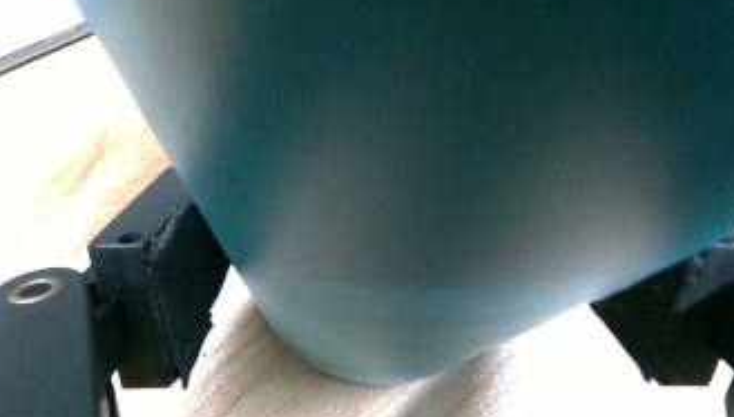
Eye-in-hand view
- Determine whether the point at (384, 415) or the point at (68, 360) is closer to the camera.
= point at (68, 360)
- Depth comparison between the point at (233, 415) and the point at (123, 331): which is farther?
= point at (233, 415)
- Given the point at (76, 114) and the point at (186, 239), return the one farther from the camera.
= point at (76, 114)
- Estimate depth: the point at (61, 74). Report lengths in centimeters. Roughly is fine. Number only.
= 14
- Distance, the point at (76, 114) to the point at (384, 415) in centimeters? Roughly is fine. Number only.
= 12
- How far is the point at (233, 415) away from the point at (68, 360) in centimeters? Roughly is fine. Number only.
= 5
